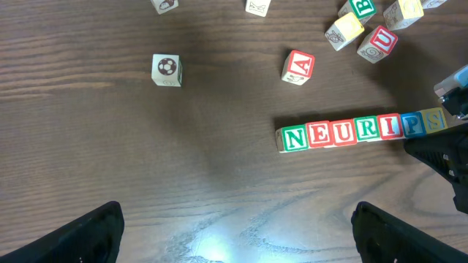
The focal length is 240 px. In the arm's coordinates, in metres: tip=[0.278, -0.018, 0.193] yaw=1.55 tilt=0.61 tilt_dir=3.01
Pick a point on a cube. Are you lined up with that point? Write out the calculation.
Cube: at (346, 28)
Going straight down, the gripper lands at: (222, 183)
Error right in the image ≈ 0.150 m
Error up in the image ≈ 0.193 m
Image right, in the arm's axes = (cos(yaw), sin(yaw)) = (cos(1.55), sin(1.55)) = (0.021, 1.000)
Image up, in the arm's axes = (-sin(yaw), cos(yaw)) = (-1.000, 0.021)
Move = error right * image right + error up * image up = 0.150 * (0.021, 1.000) + 0.193 * (-1.000, 0.021) = (-0.190, 0.154) m
Goal = tip + move = (0.278, -0.018) + (-0.190, 0.154) = (0.088, 0.136) m
Distance to move = sqrt((-0.190)^2 + 0.154^2) = 0.245 m
Lined up (within 0.02 m)? 0.245 >= 0.02, so no
